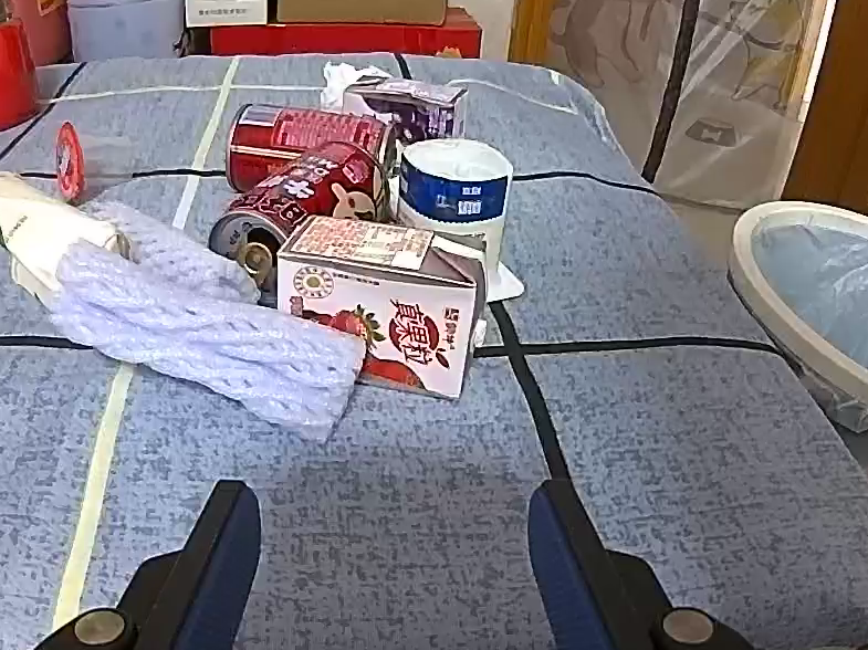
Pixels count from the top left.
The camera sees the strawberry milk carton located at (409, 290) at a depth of 9.1in.
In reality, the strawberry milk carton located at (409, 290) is 2.8in wide.
